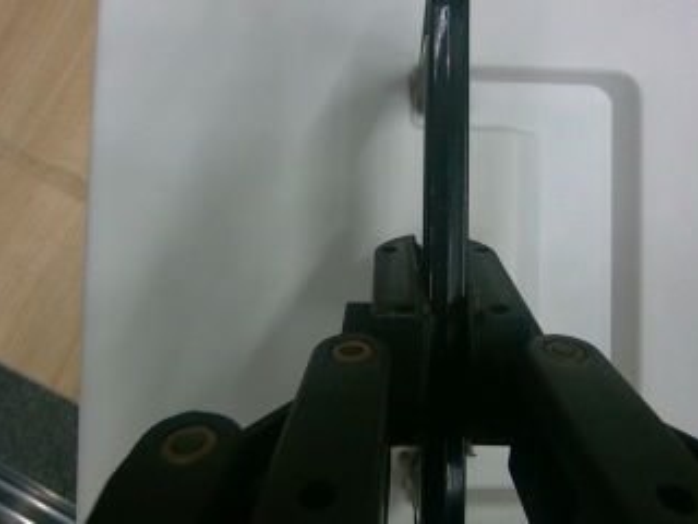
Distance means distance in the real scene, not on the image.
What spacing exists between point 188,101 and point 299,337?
9.9cm

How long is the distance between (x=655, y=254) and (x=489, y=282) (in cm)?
12.8

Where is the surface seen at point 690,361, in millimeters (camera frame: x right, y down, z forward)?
(136, 40, 177)

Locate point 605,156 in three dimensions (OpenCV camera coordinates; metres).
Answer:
(0.101, -0.041, 0.177)

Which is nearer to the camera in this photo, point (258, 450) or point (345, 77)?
point (258, 450)

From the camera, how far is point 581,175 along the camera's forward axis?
0.179 m

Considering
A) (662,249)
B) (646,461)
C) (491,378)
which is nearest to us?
(646,461)

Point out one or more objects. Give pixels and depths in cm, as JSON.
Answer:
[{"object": "lid", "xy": [254, 219], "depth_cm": 18.5}, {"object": "handle", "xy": [443, 153], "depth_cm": 8.5}]

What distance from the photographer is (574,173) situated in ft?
0.587

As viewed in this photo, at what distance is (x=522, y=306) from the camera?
0.264 ft

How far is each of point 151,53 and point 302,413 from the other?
0.170 metres

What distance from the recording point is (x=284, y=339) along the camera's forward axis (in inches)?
7.34

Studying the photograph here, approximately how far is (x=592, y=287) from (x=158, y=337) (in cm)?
17.2

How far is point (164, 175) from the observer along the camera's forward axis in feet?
0.607

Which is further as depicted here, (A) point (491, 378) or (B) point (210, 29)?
(B) point (210, 29)

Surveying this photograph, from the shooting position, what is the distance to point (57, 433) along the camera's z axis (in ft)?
3.203

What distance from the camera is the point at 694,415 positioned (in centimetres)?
17.7

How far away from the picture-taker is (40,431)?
38.46 inches
